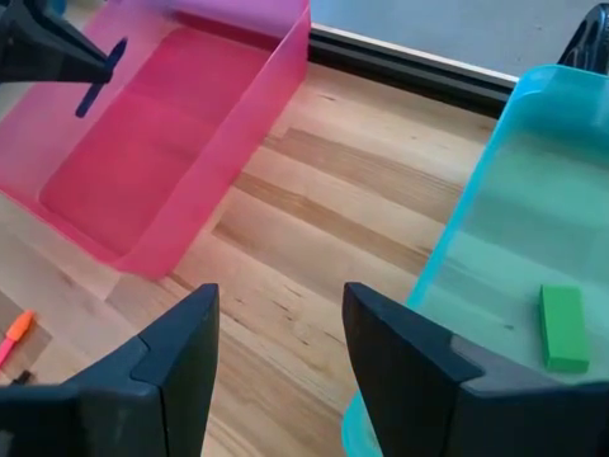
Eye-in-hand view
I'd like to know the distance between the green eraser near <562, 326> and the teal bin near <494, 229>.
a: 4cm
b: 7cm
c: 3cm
b
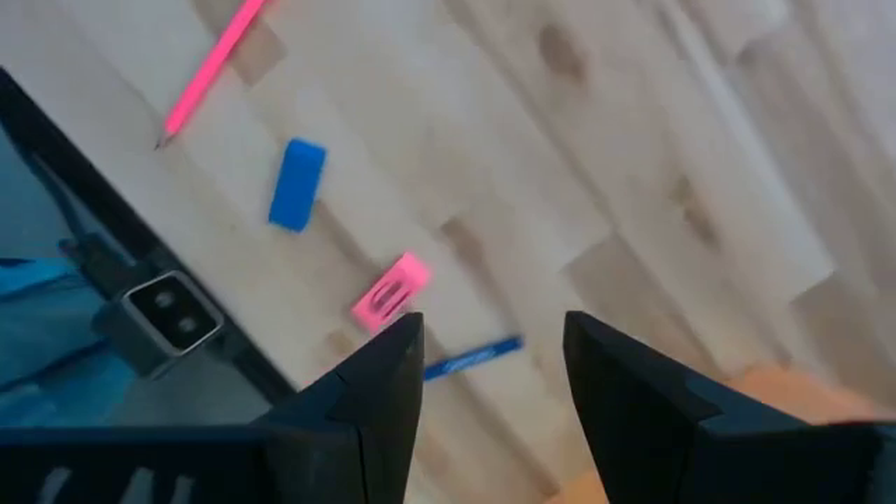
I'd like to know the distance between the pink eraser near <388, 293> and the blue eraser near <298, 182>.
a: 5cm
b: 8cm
b
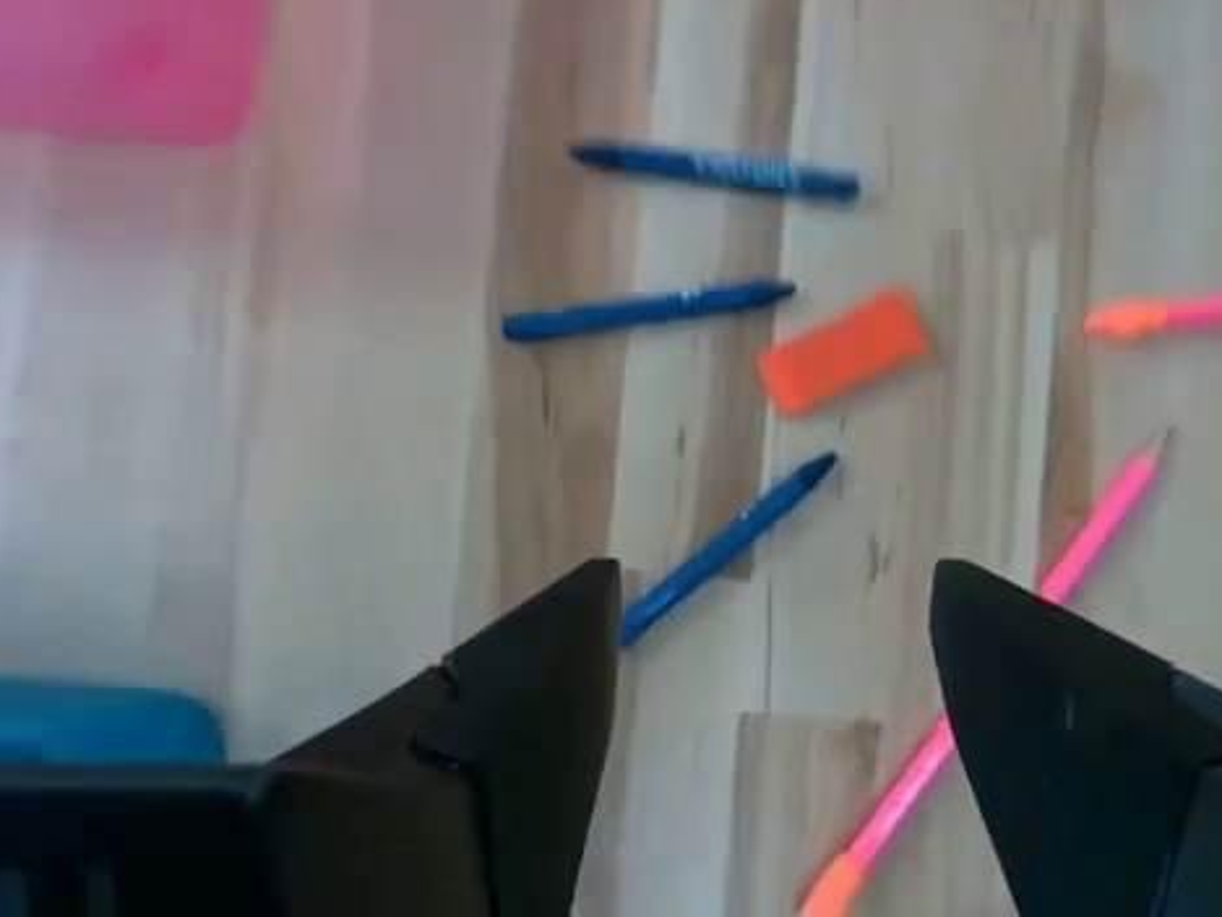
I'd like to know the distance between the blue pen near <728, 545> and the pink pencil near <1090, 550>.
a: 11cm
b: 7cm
a
